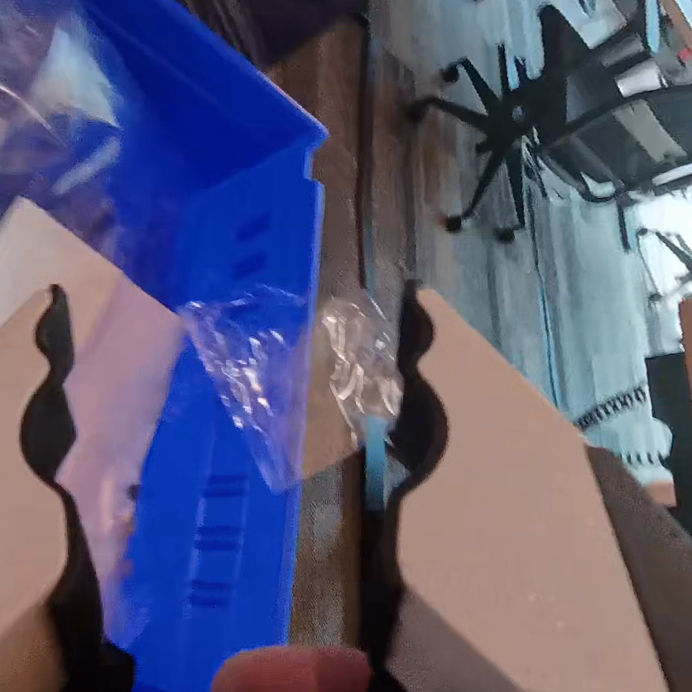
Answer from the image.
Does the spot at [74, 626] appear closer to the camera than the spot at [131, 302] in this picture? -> yep
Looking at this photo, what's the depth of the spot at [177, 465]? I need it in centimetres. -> around 31.7 cm
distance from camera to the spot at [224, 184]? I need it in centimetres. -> around 38.0 cm
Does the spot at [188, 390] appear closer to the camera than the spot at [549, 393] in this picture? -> yep
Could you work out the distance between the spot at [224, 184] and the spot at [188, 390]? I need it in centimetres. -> around 12.6 cm
